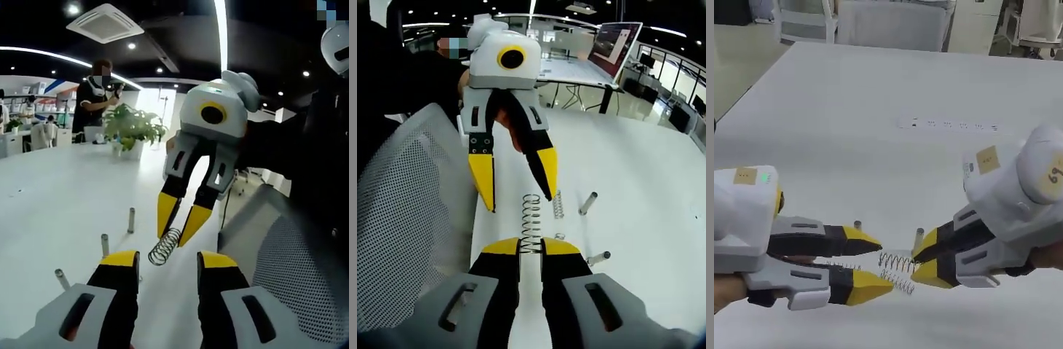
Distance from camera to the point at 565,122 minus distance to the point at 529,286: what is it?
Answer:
about 0.288 m
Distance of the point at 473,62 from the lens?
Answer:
about 0.113 m
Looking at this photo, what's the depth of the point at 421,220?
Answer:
about 0.178 m
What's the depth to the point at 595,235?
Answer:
about 0.237 m
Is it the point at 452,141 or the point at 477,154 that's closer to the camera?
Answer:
the point at 477,154
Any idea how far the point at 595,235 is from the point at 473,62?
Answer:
about 0.300 m
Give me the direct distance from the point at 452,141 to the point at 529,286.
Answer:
about 0.276 m
